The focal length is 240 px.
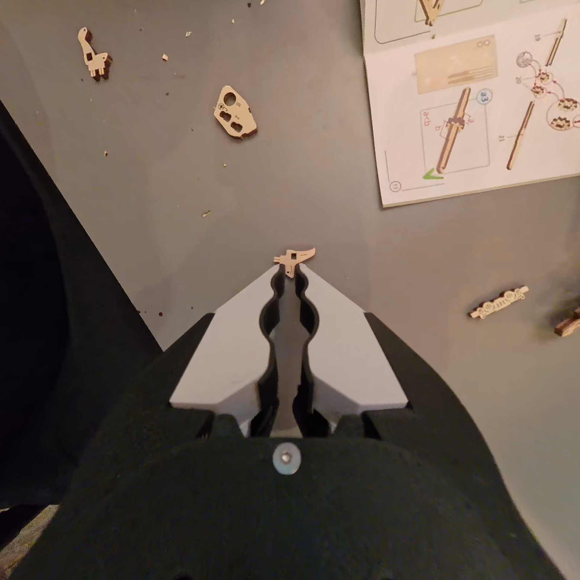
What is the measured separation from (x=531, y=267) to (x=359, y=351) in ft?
0.439

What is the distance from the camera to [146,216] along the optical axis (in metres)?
0.166

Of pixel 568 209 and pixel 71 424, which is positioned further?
pixel 71 424

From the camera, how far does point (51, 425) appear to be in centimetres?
18.5

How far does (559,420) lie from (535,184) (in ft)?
0.447

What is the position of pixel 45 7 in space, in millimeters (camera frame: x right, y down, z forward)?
(-166, -192, 166)

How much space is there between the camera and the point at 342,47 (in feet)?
0.474

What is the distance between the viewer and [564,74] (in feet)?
0.424

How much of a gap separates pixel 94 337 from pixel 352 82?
0.242 metres

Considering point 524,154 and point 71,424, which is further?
point 71,424

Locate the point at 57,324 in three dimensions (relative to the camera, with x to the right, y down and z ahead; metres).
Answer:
(-0.170, 0.025, 0.177)

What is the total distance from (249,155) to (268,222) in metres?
0.044

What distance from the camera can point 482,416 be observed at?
14.6 centimetres

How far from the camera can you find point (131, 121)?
163 mm

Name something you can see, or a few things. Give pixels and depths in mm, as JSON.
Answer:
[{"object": "short notched strip", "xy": [499, 302], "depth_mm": 138}]

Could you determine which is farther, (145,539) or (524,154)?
(524,154)

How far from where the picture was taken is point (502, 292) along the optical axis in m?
0.140

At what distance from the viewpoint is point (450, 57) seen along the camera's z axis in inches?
5.31
